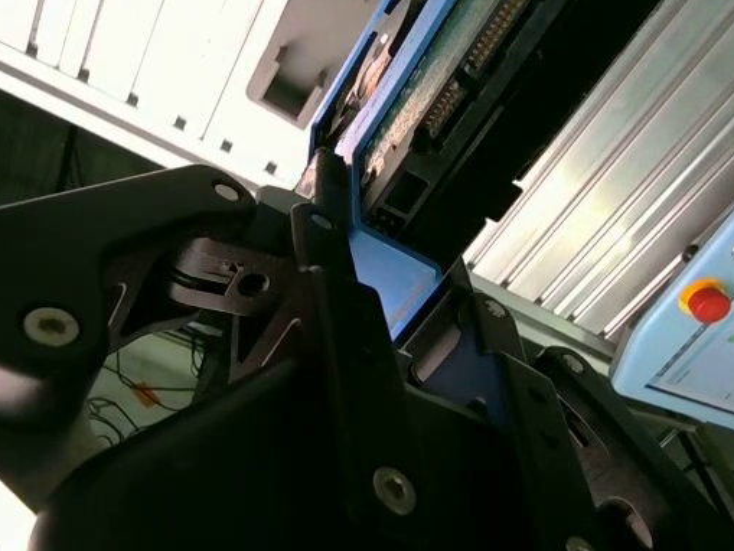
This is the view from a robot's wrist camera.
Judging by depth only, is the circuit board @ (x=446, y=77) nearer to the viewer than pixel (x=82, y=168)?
yes
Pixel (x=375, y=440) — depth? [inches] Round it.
3 inches
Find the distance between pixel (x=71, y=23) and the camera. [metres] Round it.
0.40 metres
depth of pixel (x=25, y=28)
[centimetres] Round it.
40 centimetres
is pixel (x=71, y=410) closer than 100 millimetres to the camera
yes
